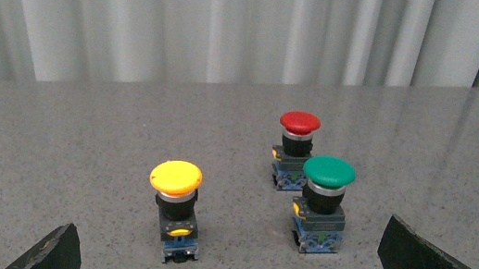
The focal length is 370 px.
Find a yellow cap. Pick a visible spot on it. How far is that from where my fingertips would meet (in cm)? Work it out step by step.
Where the fingertips would meet: at (223, 233), depth: about 10.2 cm
Yellow cap: at (175, 177), depth: about 27.0 cm
Forward = object depth - fingertip depth = 27.0 - 10.2 = 16.8 cm
Right of the fingertips: about -2.0 cm
Down from the fingertips: about -0.5 cm
Total distance = sqrt(forward^2 + right^2 + down^2) = sqrt(16.8^2 + (-2.0)^2 + (-0.5)^2) = 16.9 cm
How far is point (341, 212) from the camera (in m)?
0.29
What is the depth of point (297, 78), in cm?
67.8
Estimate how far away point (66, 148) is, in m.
0.46
